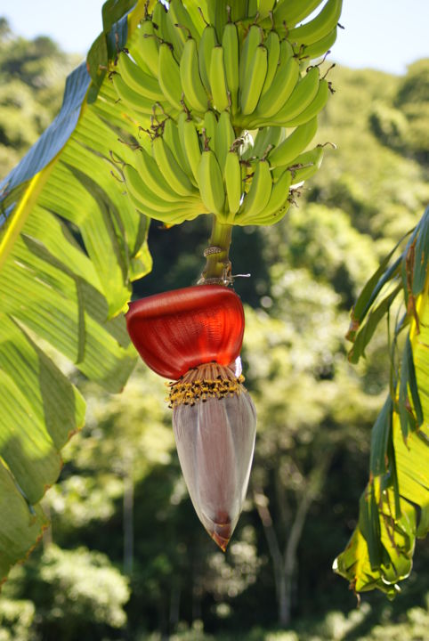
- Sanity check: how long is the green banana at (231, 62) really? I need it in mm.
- Around 131 millimeters, longest side.
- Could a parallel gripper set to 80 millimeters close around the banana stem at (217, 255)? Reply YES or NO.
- YES
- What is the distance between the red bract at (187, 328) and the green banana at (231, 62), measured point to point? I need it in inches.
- My estimate is 15 inches.
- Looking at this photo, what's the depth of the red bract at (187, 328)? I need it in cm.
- 139 centimeters from the camera.
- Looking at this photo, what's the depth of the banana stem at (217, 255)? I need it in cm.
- Its depth is about 138 centimeters.
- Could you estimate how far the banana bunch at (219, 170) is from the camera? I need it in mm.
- Looks like 1420 millimeters.
